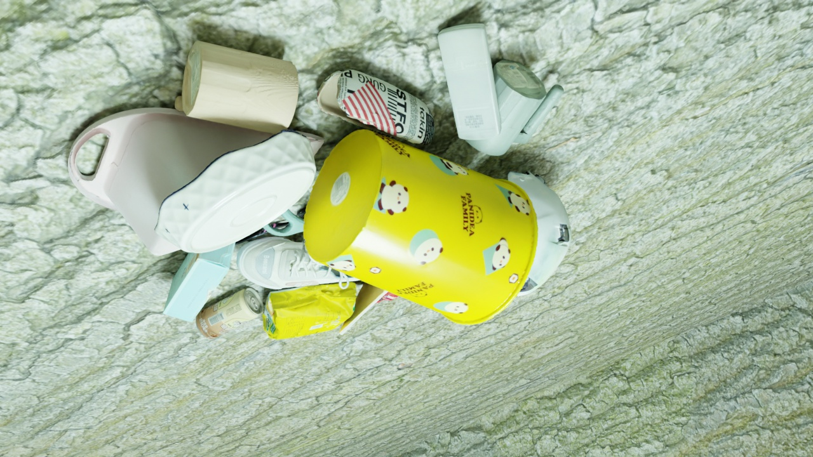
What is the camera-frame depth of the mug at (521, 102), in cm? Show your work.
Edges: (527, 68), (481, 152)
Real span across the view ≈ 13.4 cm
Span in the image = sqrt((527 - 481)^2 + (152 - 68)^2) = 96 px
Focal length ≈ 580 px
Depth = focal length * real span / span in the image = 580 * 13.4 / 96 = 81.0 cm
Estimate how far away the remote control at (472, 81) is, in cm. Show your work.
Edges: (460, 24), (482, 140)
Real span across the view ≈ 14.8 cm
Span in the image = sqrt((482 - 460)^2 + (140 - 24)^2) = 118 px
Depth = focal length * real span / span in the image = 580 * 14.8 / 118 = 72.7 cm
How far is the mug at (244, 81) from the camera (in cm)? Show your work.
Edges: (183, 75), (297, 102)
Real span across the view ≈ 13.1 cm
Span in the image = sqrt((297 - 183)^2 + (102 - 75)^2) = 117 px
Depth = focal length * real span / span in the image = 580 * 13.1 / 117 = 64.9 cm
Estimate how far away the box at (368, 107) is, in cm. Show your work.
Edges: (322, 84), (434, 127)
Real span across the view ≈ 15.4 cm
Span in the image = sqrt((434 - 322)^2 + (127 - 84)^2) = 120 px
Depth = focal length * real span / span in the image = 580 * 15.4 / 120 = 74.4 cm
